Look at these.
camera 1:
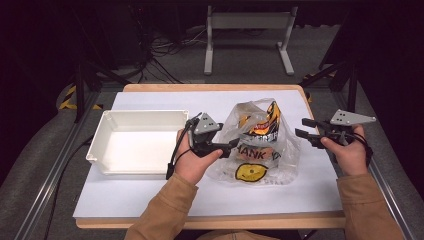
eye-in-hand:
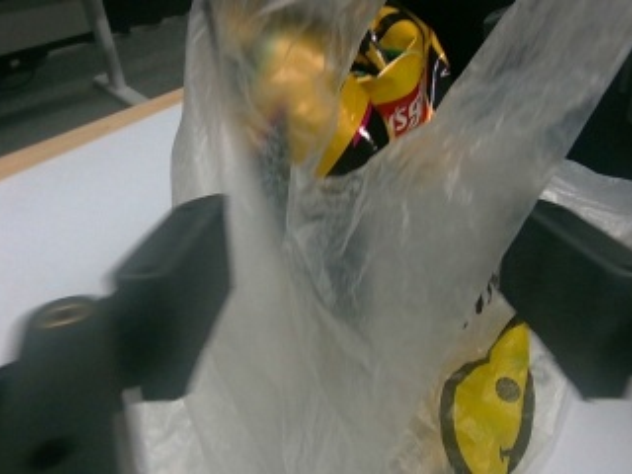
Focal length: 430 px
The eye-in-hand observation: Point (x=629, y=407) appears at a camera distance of 9.7 in.
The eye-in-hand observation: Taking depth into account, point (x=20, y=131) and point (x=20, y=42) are 11.8 in apart.
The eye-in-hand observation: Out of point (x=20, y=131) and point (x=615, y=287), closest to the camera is point (x=615, y=287).
